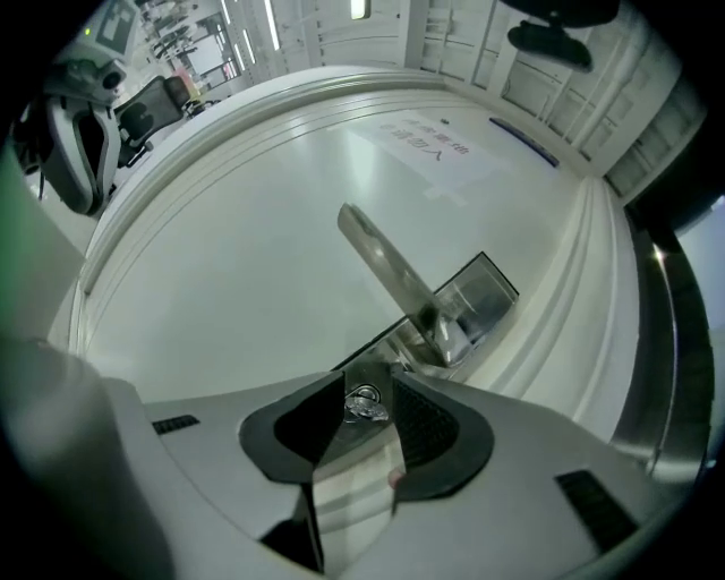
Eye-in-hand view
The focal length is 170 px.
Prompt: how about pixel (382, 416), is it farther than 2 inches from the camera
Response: Yes

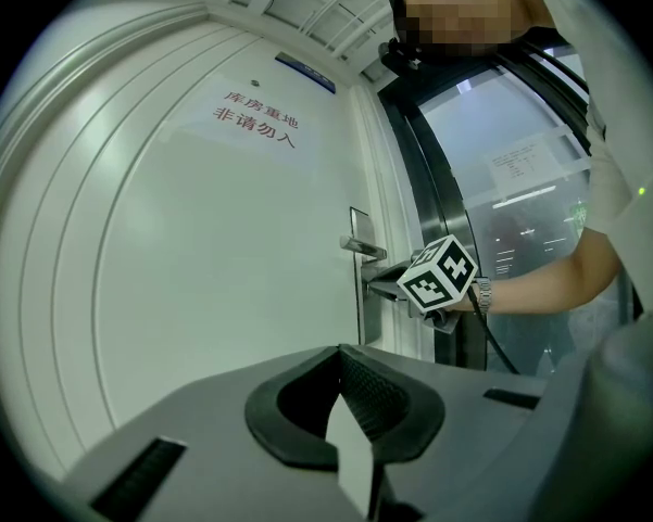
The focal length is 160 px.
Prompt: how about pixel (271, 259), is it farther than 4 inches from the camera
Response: Yes

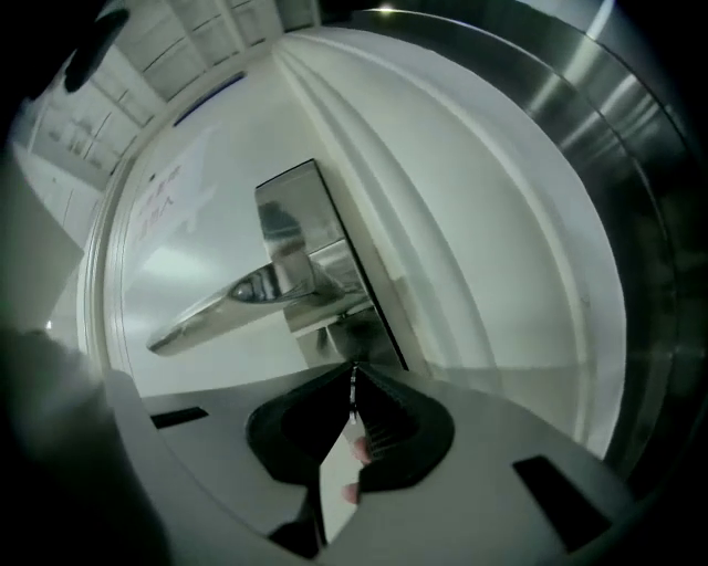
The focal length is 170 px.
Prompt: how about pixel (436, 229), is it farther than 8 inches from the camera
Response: No

